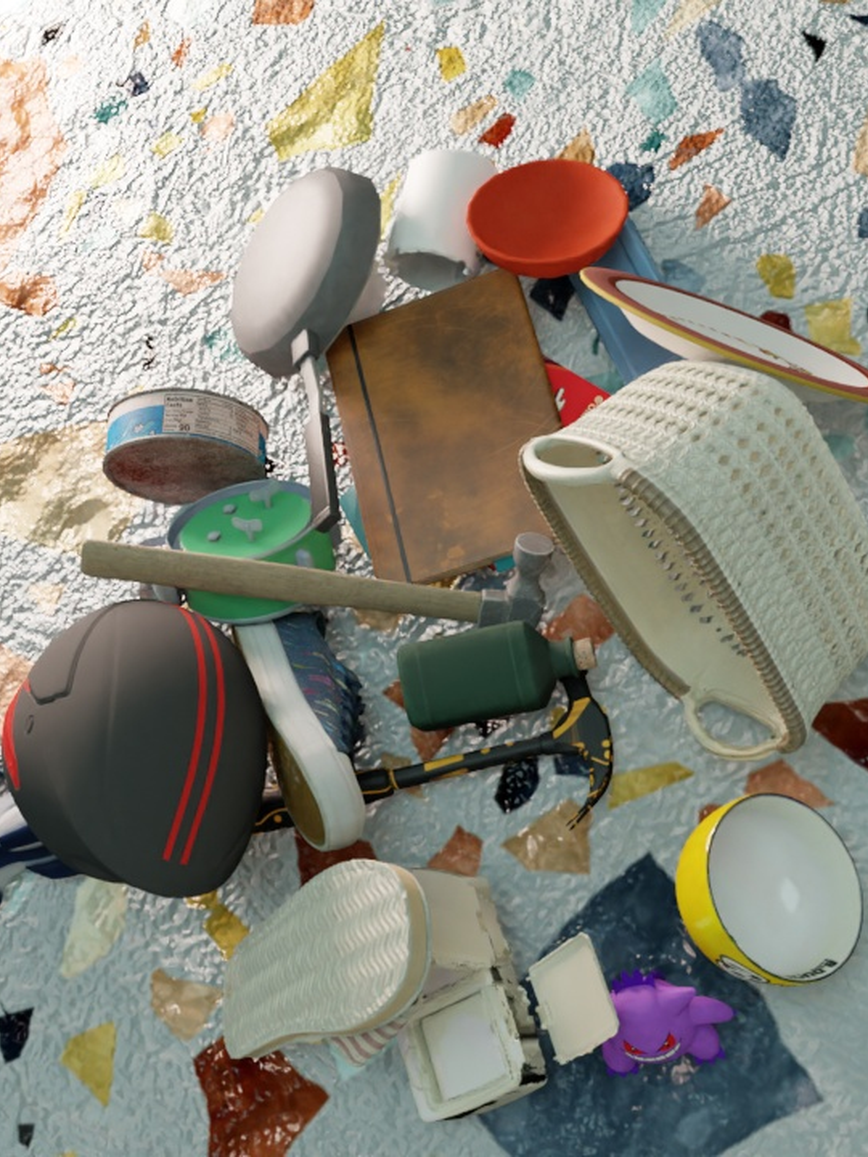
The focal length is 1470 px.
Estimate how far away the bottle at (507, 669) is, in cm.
101.9
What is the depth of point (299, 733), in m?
1.016
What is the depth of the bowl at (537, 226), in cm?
112.8
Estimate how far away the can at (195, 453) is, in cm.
116.9
